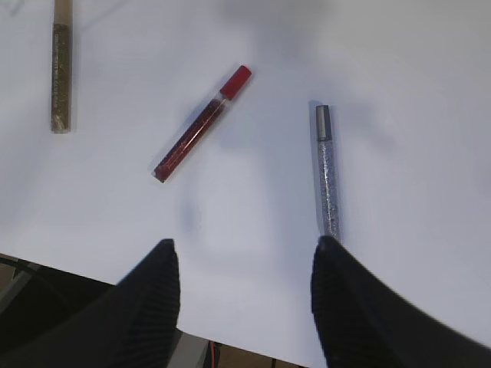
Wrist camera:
side offset the silver glitter glue pen	7.8 cm right.
